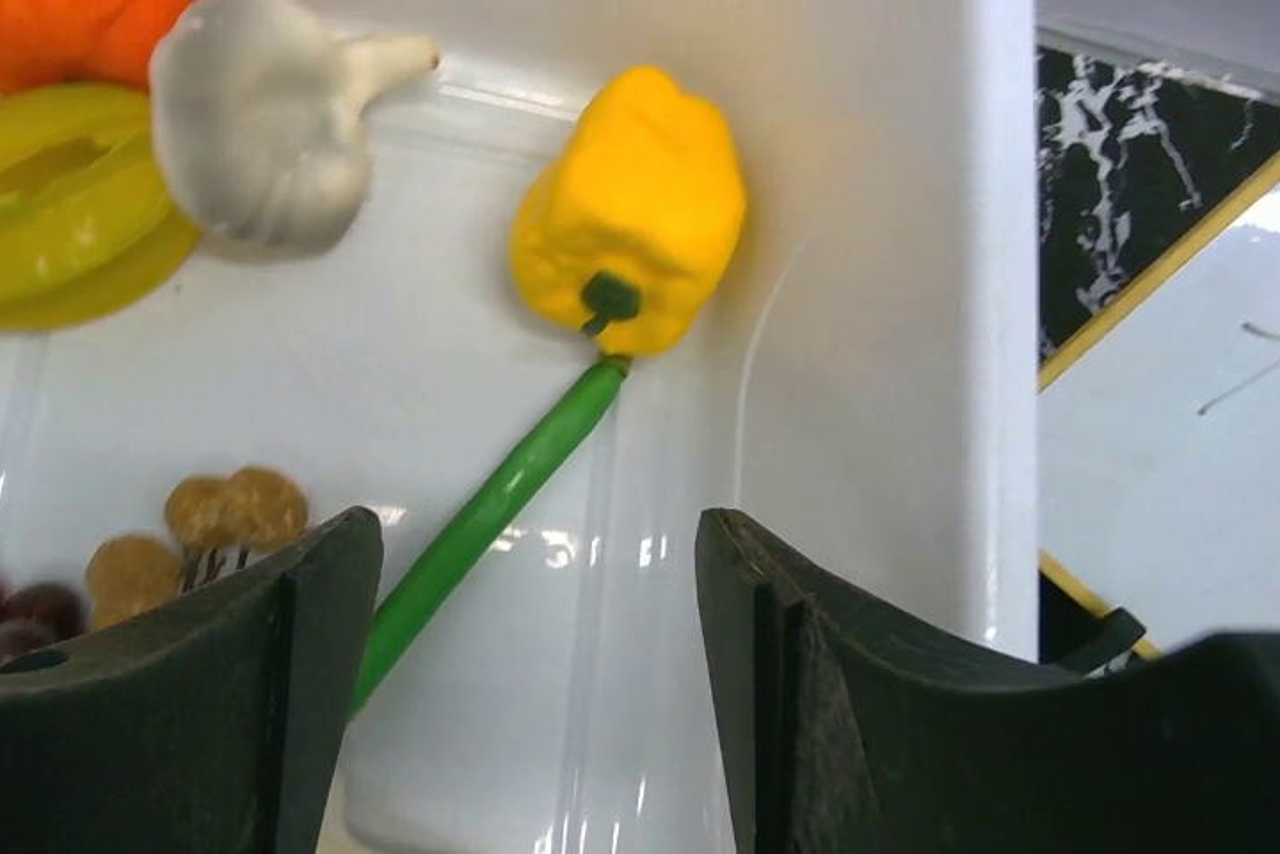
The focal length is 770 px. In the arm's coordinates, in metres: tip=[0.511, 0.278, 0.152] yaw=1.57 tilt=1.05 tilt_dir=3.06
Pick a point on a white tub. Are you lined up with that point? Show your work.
White tub: pixel (360, 369)
Going straight down, the gripper lands at: (495, 541)
Offset right in the image ≈ -0.048 m
Offset up in the image ≈ 0.061 m
Image right, in the arm's axes = (cos(yaw), sin(yaw)) = (cos(1.57), sin(1.57)) = (0.001, 1.000)
Image up, in the arm's axes = (-sin(yaw), cos(yaw)) = (-1.000, 0.001)
Move = offset right · image right + offset up · image up = -0.048 · (0.001, 1.000) + 0.061 · (-1.000, 0.001) = (-0.061, -0.048) m
Goal = tip + move = (0.511, 0.278) + (-0.061, -0.048) = (0.450, 0.230) m
Length of the move = √((-0.061)² + (-0.048)²) = 0.078 m
Lined up (within 0.02 m)? 0.078 ≥ 0.02, so no
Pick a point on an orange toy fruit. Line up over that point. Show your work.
Orange toy fruit: pixel (31, 43)
Going straight down, the gripper lands at: (495, 541)
Offset right in the image ≈ -0.135 m
Offset up in the image ≈ 0.137 m
Image right, in the arm's axes = (cos(yaw), sin(yaw)) = (cos(1.57), sin(1.57)) = (0.001, 1.000)
Image up, in the arm's axes = (-sin(yaw), cos(yaw)) = (-1.000, 0.001)
Move = offset right · image right + offset up · image up = -0.135 · (0.001, 1.000) + 0.137 · (-1.000, 0.001) = (-0.137, -0.135) m
Goal = tip + move = (0.511, 0.278) + (-0.137, -0.135) = (0.374, 0.143) m
Length of the move = √((-0.137)² + (-0.135)²) = 0.192 m
Lined up already (within 0.02 m)? 0.192 ≥ 0.02, so no
